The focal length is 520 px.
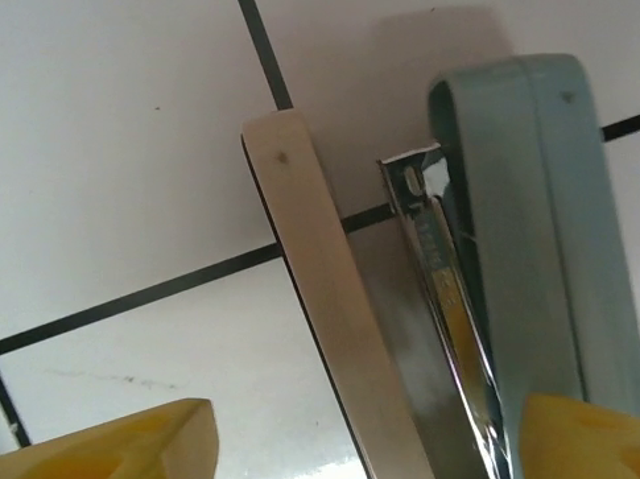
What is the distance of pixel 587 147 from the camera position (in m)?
0.092

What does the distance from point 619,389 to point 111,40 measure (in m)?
0.139

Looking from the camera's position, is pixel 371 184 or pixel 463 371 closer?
pixel 463 371

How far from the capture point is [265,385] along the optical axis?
0.459 ft

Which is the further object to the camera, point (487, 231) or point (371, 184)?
point (371, 184)

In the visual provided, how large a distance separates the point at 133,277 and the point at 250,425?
1.96 inches

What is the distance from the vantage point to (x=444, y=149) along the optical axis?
0.333ft

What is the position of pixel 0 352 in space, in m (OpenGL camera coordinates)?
(-0.086, -0.030, -0.145)

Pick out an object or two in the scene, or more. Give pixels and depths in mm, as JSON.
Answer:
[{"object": "teal stapler", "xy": [535, 214], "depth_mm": 94}]

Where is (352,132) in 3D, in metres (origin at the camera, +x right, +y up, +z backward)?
(0.008, 0.027, -0.129)

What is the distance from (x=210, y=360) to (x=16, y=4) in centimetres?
10.1

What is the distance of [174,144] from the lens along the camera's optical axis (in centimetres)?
13.3

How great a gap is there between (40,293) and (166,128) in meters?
0.056

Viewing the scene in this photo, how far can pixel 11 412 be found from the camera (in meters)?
0.148

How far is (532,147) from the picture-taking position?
3.65 inches

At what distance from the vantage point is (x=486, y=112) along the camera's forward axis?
0.307 feet

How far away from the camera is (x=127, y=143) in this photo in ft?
0.441
